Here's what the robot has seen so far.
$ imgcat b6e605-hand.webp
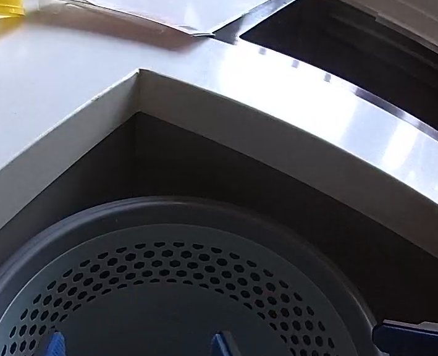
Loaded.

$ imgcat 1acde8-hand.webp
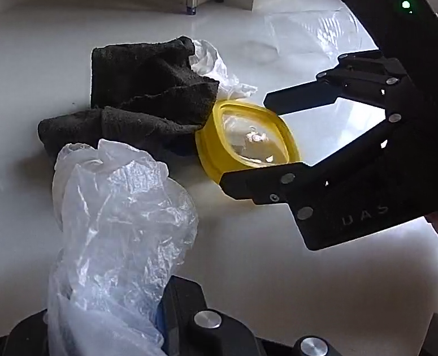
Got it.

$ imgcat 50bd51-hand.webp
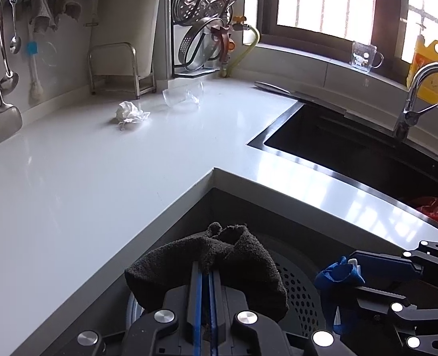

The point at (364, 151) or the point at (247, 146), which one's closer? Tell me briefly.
That would be the point at (247, 146).
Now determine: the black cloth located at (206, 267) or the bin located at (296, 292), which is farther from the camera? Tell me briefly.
Farther: the bin
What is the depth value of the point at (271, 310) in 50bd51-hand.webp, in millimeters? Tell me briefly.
108 millimeters from the camera.
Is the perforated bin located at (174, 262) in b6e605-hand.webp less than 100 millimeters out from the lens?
no
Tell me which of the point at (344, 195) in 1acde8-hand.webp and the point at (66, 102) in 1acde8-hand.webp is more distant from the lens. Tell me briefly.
It's the point at (66, 102) in 1acde8-hand.webp.
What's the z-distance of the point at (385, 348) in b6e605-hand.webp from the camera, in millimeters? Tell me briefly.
Somewhere near 164 millimeters.
